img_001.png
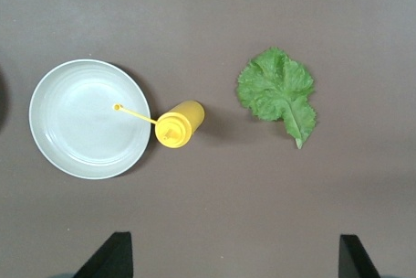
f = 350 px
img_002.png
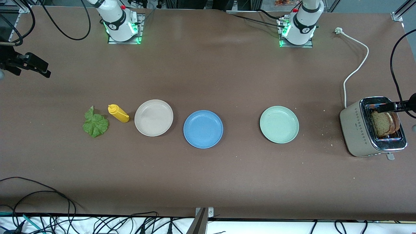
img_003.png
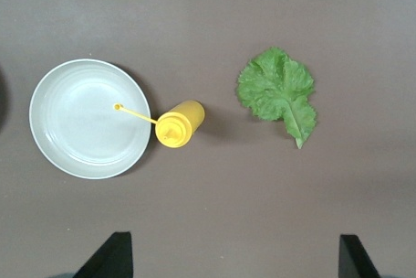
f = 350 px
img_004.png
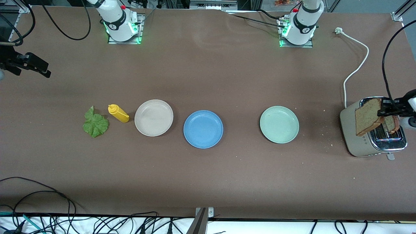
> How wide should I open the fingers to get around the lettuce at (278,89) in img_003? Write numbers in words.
fourteen centimetres
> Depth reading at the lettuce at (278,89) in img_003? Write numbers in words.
fifty-seven centimetres
